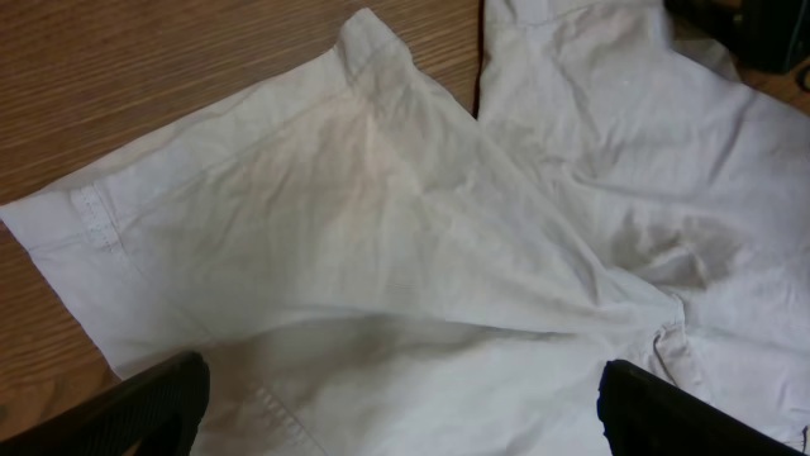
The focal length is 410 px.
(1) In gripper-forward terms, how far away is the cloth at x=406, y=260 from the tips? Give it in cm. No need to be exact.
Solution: 17 cm from the fingertips.
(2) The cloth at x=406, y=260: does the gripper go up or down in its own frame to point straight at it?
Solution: It's down.
